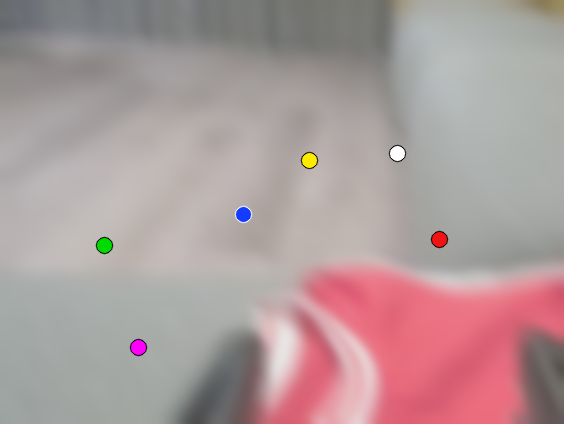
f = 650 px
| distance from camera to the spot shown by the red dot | 0.7 m |
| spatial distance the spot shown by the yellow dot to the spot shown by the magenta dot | 1.5 m |
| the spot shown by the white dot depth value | 1.9 m |
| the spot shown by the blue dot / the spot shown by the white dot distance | 0.6 m |
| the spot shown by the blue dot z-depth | 1.4 m |
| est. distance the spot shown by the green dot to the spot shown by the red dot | 0.8 m |
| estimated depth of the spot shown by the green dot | 1.3 m |
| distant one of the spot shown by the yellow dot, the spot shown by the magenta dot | the spot shown by the yellow dot |
